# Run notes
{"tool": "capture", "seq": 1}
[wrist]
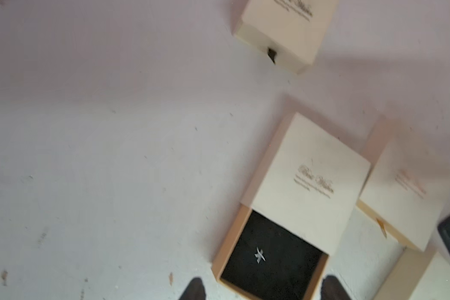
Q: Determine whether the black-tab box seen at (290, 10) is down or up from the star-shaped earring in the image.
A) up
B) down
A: A) up
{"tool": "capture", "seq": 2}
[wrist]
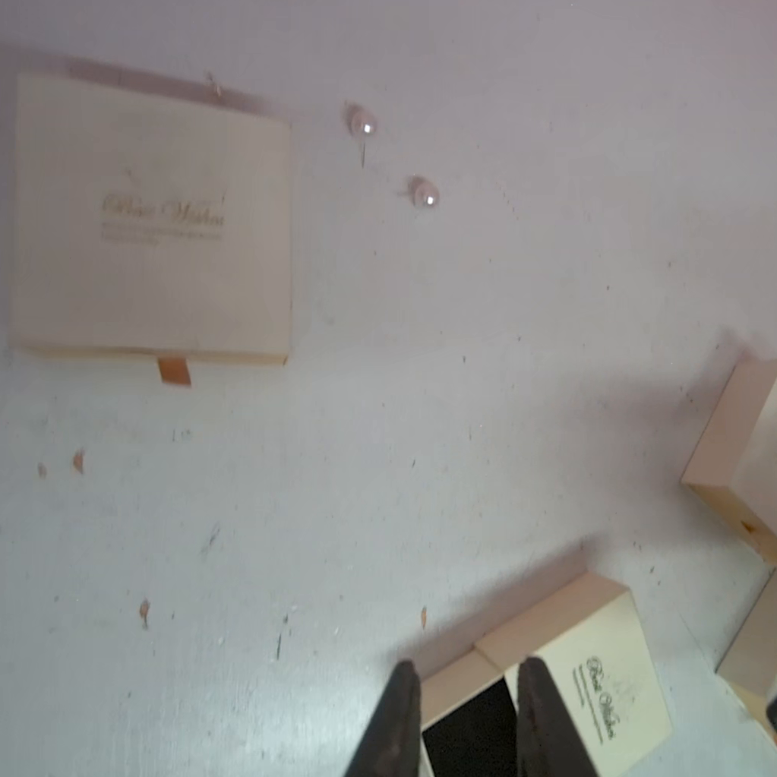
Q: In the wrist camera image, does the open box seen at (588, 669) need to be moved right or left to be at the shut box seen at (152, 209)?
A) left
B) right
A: A) left
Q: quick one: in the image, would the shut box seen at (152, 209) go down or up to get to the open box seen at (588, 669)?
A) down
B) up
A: A) down
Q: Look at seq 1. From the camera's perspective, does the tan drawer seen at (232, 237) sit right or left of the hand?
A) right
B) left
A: B) left
